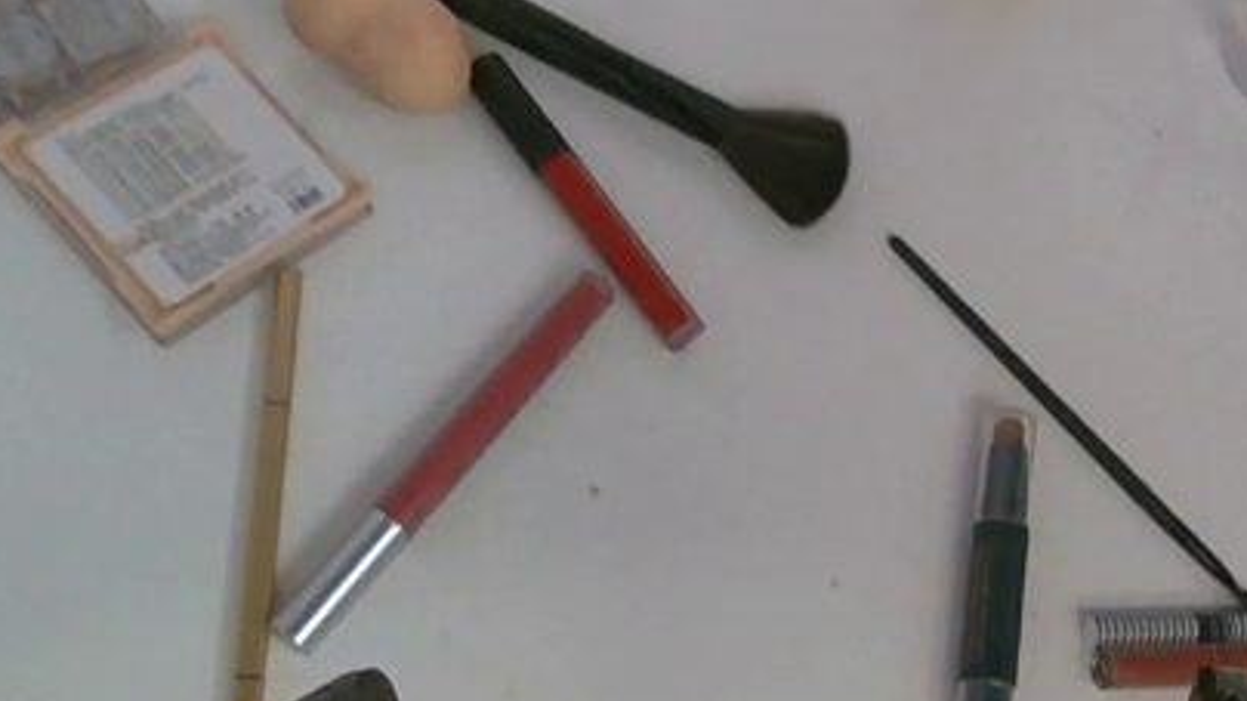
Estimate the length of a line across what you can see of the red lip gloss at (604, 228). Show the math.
Physical span ~ 10.6 cm
Opposite edges: (476, 60), (691, 342)
Apparent span = sqrt((691 - 476)**2 + (342 - 60)**2) = 355 px
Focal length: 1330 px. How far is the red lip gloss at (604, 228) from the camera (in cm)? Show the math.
Depth = focal length * physical span / apparent span = 1330 * 10.6 / 355 = 39.7 cm
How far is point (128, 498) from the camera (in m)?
0.34
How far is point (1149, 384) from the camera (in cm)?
43.3
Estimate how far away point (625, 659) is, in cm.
35.9
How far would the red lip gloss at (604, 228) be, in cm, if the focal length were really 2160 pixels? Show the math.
Depth = focal length * physical span / apparent span = 2160 * 10.6 / 355 = 64.5 cm
